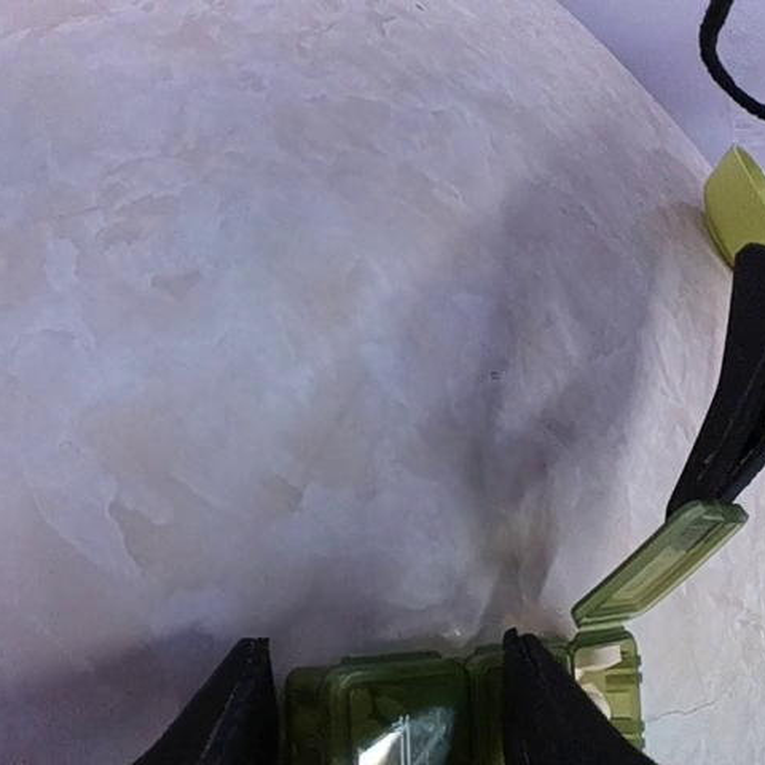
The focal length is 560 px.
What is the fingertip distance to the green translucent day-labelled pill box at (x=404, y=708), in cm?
1.1 cm

